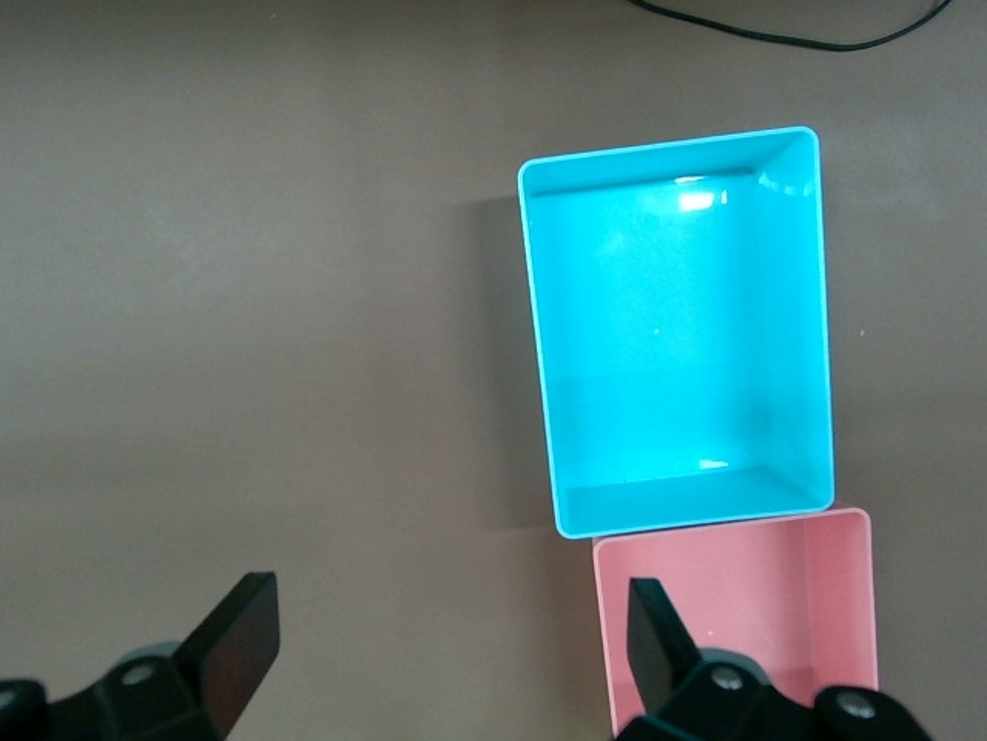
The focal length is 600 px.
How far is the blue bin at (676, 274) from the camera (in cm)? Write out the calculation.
Real size ~ 25.5 cm
Opposite edges: (538, 349), (826, 317)
Apparent size = sqrt((826 - 538)**2 + (349 - 317)**2) = 290 px
Depth = focal length * real size / apparent size = 600 * 25.5 / 290 = 52.8 cm
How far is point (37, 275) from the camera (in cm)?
59.4
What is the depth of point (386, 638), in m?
0.640
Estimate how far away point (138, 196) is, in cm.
58.3
